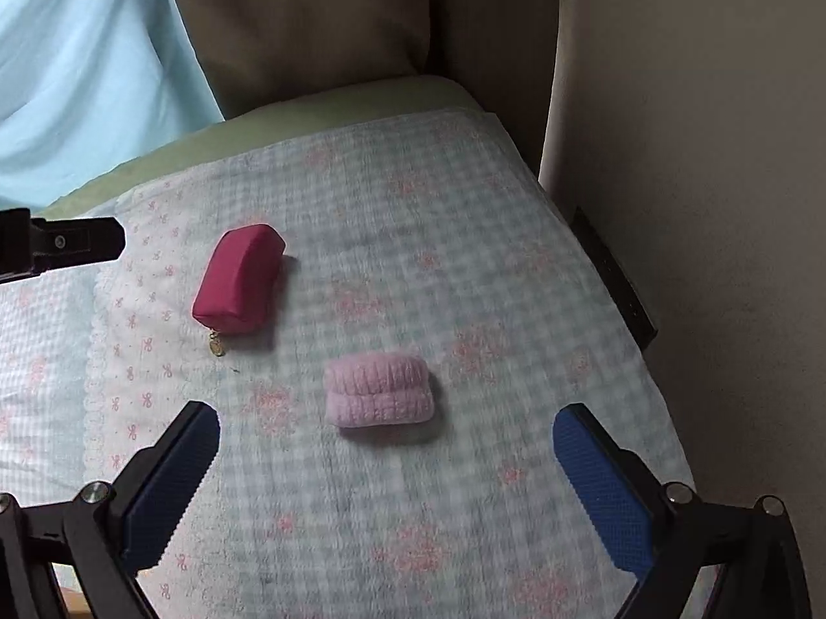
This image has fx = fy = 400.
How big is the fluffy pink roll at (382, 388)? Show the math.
Real size ≈ 7.5 cm
Opposite edges: (326, 393), (428, 384)
Size in pixels = sqrt((428 - 326)^2 + (393 - 384)^2) = 102 px
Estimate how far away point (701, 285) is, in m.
0.353
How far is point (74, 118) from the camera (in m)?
0.640
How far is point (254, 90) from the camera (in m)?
0.578
